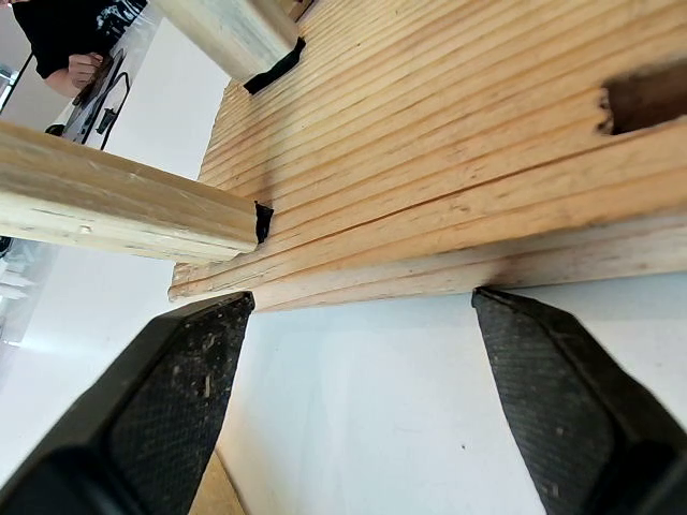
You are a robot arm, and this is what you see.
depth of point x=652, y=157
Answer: 59 millimetres.
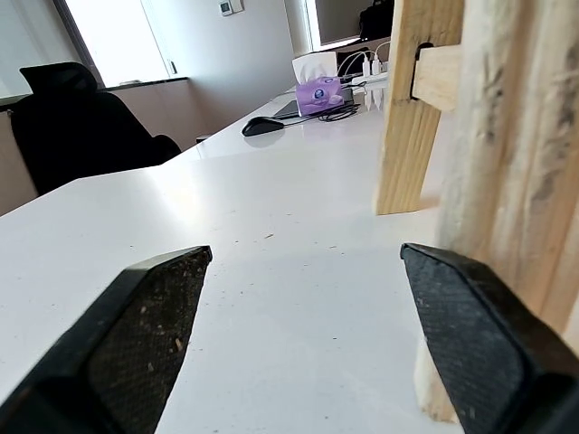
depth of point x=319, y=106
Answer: 700 millimetres.
